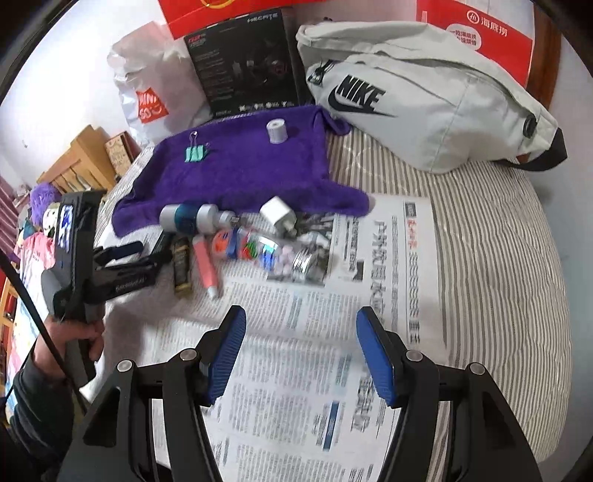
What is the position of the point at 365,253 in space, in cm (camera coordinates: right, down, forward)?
(6.6, 0.1, 22.8)

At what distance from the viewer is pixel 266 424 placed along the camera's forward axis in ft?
0.52

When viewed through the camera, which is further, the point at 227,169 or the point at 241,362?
the point at 227,169

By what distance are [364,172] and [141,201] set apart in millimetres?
366

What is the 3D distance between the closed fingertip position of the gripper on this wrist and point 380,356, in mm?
58

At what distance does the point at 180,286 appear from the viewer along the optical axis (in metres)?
0.23

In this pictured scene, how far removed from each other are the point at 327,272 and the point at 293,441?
0.545 ft

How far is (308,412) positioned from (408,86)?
14.45 inches

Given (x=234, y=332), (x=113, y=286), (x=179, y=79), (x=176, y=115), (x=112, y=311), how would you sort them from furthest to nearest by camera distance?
(x=176, y=115), (x=179, y=79), (x=112, y=311), (x=113, y=286), (x=234, y=332)

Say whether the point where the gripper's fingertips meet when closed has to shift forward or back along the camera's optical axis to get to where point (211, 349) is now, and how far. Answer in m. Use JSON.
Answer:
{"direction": "back", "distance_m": 0.051}

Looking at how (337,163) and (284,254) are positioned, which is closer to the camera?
(284,254)

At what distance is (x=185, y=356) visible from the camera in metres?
0.07

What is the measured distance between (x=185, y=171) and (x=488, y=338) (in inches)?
19.47

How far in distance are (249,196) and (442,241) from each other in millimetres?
226

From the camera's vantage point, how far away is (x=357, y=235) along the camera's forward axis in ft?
0.79

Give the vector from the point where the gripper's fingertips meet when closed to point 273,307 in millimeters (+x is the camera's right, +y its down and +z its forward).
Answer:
(-28, 16, 84)

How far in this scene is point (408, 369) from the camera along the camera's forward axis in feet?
0.22

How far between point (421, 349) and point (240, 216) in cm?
25.0

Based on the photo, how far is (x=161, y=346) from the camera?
20.0 centimetres

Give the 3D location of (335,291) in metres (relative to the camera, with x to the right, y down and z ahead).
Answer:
(0.033, 0.037, 0.213)

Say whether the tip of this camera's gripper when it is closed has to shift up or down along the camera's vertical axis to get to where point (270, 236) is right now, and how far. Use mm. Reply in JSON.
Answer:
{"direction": "up", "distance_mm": 52}

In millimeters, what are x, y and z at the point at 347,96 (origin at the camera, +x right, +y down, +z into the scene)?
(71, -240, 288)

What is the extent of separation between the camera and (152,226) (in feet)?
0.99

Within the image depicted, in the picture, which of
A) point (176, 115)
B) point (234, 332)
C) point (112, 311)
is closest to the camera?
point (234, 332)

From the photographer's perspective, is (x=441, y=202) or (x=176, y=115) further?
(x=176, y=115)

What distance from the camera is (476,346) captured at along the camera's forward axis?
16.1 centimetres

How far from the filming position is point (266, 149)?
339mm
